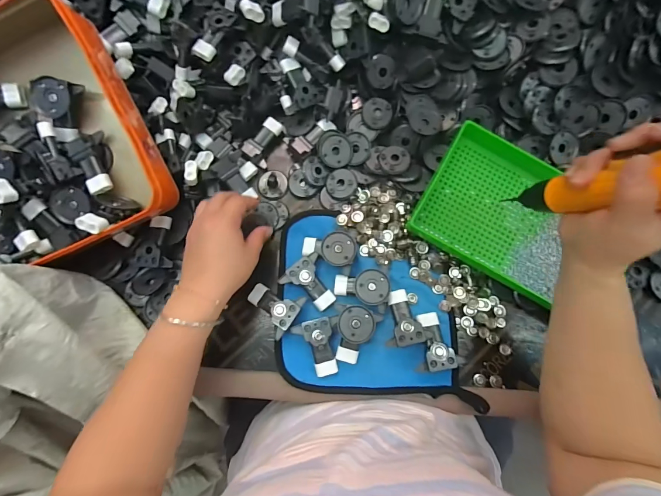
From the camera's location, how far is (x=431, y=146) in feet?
1.45

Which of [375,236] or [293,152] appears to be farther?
[293,152]

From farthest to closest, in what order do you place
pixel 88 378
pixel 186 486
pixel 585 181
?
pixel 186 486
pixel 88 378
pixel 585 181

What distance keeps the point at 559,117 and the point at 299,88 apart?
32.3cm

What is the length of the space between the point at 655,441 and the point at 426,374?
19.2cm

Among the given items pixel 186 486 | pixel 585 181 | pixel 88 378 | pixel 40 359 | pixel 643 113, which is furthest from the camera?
pixel 186 486

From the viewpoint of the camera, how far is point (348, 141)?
443 mm

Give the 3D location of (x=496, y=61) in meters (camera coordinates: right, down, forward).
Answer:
(0.206, -0.231, 0.412)

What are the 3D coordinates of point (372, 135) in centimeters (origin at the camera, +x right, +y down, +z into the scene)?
(5.6, -15.0, 44.7)

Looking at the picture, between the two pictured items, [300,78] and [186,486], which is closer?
[300,78]

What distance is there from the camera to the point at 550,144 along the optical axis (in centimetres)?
40.6

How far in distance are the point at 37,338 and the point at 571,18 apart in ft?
2.26

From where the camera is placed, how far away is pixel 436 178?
405 mm

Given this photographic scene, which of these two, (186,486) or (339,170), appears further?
(186,486)

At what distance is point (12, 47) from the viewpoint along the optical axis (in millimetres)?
365

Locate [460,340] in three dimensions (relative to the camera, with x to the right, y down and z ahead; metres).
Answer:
(0.159, 0.113, 0.409)

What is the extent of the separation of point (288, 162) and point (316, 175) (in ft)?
0.17

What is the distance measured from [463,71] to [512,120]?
0.286ft

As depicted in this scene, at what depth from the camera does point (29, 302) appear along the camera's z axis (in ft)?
1.01

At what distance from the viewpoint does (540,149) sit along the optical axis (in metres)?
0.41

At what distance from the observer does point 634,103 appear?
395 mm

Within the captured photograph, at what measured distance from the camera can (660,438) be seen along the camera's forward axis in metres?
0.28

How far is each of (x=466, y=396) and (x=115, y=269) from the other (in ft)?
1.47
